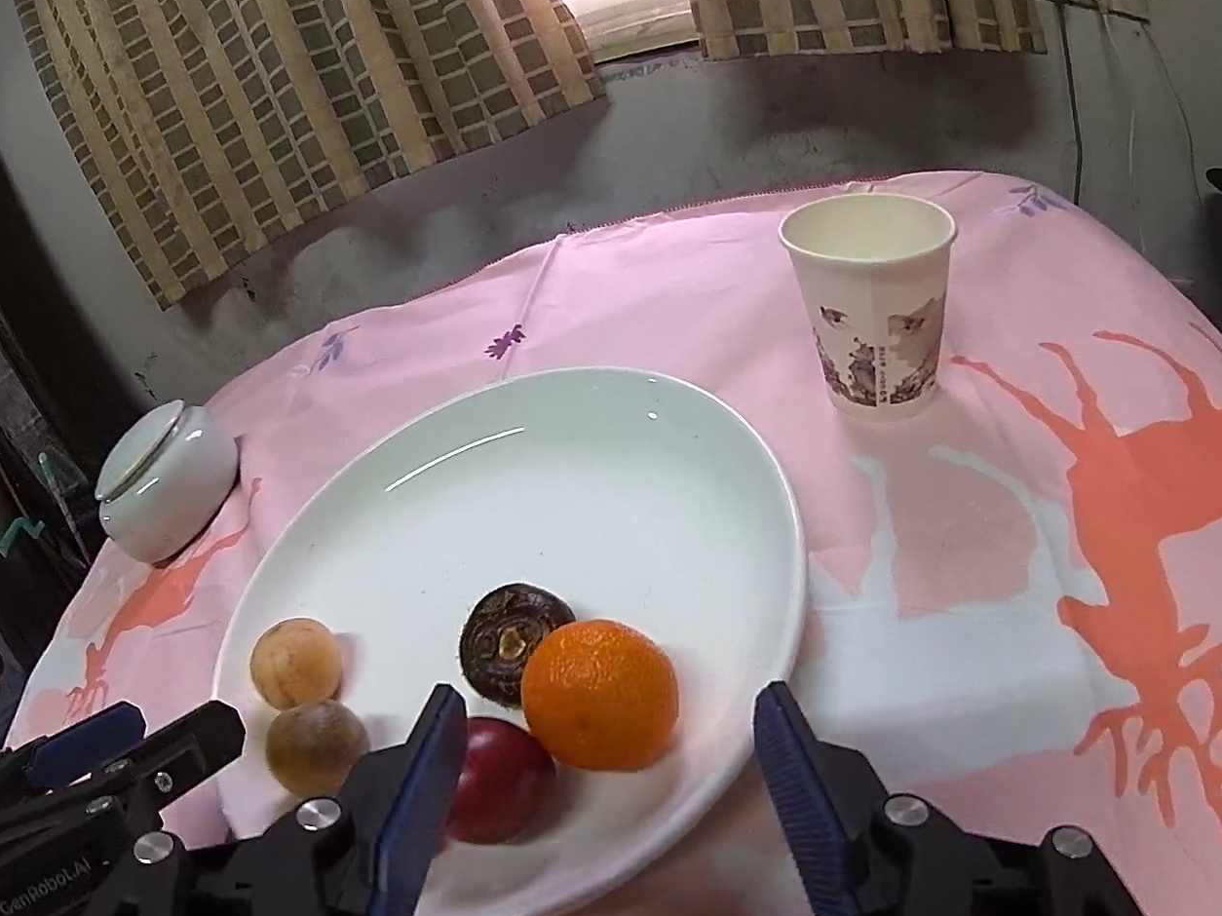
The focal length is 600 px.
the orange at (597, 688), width around 0.043 m
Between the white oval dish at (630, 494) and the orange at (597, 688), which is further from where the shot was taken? the white oval dish
